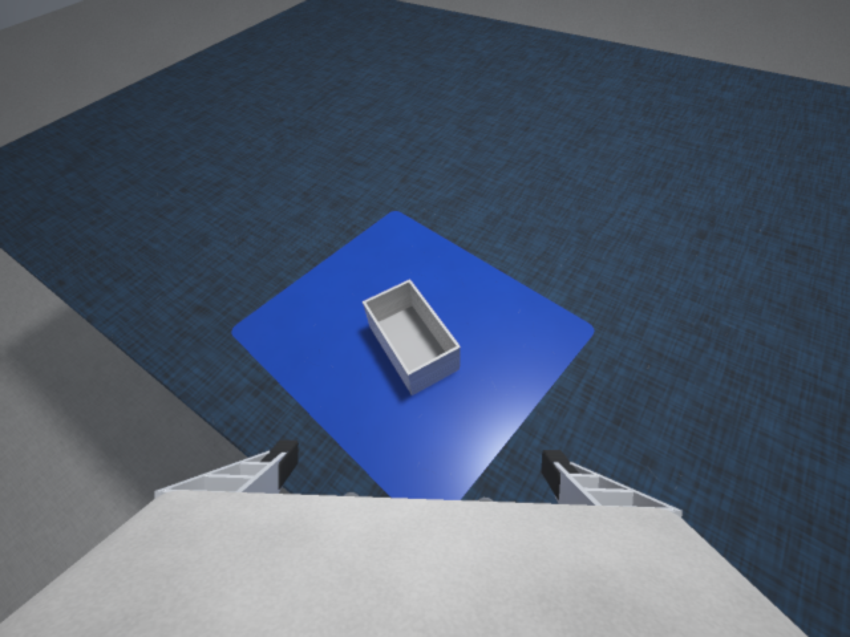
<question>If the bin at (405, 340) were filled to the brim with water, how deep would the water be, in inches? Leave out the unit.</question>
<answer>1.8</answer>
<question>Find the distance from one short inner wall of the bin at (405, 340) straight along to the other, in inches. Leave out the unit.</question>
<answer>3.9</answer>
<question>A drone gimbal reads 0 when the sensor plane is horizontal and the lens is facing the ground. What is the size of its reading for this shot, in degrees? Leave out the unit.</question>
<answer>35</answer>
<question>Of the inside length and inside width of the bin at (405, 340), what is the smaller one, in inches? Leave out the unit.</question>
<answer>2.1</answer>
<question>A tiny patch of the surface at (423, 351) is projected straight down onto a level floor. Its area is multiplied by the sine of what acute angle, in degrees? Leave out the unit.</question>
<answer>90</answer>
